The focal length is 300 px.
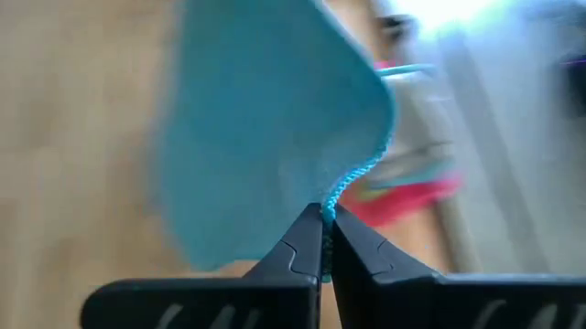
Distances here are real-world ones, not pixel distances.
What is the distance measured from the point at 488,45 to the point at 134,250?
2.61m

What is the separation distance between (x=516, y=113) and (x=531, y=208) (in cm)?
66.7

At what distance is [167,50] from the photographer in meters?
0.49

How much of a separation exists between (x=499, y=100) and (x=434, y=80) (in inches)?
21.06

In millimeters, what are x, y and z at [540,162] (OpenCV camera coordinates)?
(1635, -23, 1953)

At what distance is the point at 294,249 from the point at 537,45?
3.08 metres

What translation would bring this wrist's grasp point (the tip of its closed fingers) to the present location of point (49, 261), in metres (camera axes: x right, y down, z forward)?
(-0.309, 0.099, 0.248)

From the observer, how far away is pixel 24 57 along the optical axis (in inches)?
16.62

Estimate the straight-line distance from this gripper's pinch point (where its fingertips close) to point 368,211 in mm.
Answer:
418

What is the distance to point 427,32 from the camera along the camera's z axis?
200.1 centimetres

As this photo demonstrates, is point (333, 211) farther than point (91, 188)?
No

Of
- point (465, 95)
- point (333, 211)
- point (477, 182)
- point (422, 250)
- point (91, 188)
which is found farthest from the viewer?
point (465, 95)

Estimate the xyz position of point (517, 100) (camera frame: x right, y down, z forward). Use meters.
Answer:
(1.571, -0.458, 2.071)

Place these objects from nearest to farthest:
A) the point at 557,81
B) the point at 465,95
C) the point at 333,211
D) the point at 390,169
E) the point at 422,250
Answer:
the point at 333,211 → the point at 390,169 → the point at 422,250 → the point at 465,95 → the point at 557,81

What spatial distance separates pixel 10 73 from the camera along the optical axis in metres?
0.41

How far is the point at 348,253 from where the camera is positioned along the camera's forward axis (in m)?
0.07

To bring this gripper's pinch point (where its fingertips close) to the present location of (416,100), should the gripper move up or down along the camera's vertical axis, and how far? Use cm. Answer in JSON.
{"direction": "up", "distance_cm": 12.0}

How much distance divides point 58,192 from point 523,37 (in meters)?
3.03

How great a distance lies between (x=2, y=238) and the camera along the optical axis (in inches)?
13.79

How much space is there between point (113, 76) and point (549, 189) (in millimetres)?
2434

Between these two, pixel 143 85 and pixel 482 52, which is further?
pixel 482 52

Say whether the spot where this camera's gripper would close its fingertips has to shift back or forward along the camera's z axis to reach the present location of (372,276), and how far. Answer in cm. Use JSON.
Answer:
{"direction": "back", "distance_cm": 5.0}

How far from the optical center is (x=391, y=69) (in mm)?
507

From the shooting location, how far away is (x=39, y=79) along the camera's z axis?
419 millimetres

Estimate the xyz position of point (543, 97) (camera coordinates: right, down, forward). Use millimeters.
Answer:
(1831, -505, 2163)

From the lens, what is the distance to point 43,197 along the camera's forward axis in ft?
1.23
